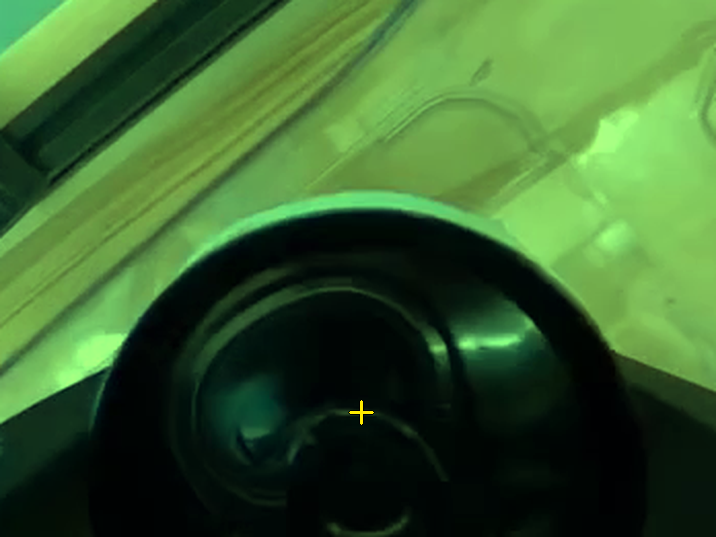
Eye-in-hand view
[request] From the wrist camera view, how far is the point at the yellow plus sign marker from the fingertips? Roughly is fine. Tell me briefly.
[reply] Close to 4cm.
